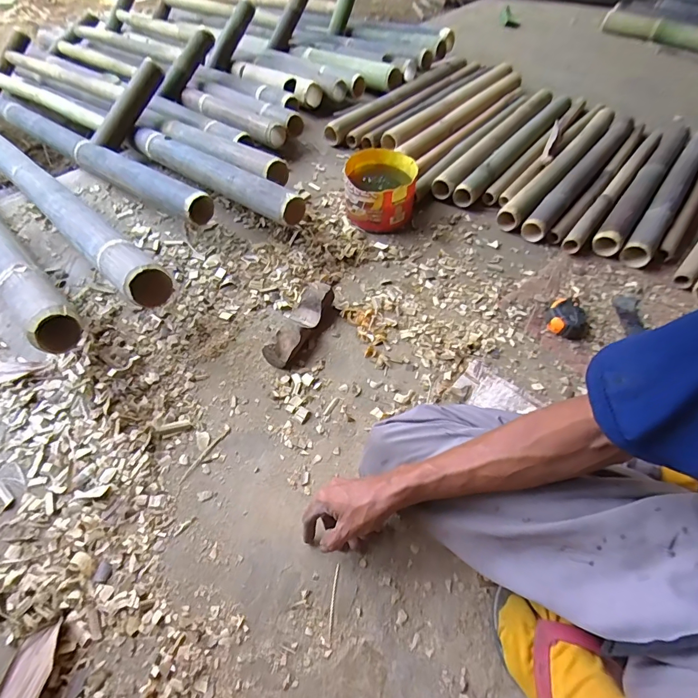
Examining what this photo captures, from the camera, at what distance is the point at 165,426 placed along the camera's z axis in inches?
22.43

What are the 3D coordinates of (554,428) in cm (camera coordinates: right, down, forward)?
(18.6, 7.2, 36.8)

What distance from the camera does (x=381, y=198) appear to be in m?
0.773

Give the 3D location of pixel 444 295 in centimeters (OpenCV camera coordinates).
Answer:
(17.5, -9.7, 74.3)

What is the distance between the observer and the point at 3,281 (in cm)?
56.2

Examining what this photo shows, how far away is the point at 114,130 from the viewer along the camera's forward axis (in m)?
0.898

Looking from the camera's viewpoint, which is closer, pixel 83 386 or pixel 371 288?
pixel 83 386

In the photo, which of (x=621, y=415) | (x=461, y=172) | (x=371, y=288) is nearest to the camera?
(x=621, y=415)

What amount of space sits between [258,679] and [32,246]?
819 millimetres

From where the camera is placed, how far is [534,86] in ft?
4.722

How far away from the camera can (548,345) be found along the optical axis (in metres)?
0.681

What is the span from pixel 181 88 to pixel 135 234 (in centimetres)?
57.2

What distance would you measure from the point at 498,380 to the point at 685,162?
0.763 meters

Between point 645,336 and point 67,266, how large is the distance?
86.3 cm

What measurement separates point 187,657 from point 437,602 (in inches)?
10.99

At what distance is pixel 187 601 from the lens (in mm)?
462

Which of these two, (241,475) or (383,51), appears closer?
(241,475)

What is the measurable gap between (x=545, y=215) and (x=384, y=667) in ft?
2.583

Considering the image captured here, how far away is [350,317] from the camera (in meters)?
0.709

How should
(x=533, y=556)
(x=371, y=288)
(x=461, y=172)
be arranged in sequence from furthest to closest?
(x=461, y=172) > (x=371, y=288) > (x=533, y=556)

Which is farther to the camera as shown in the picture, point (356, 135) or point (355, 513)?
point (356, 135)

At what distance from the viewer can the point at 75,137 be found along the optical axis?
943mm

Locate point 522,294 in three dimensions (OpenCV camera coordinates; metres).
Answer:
(0.311, -0.097, 0.730)
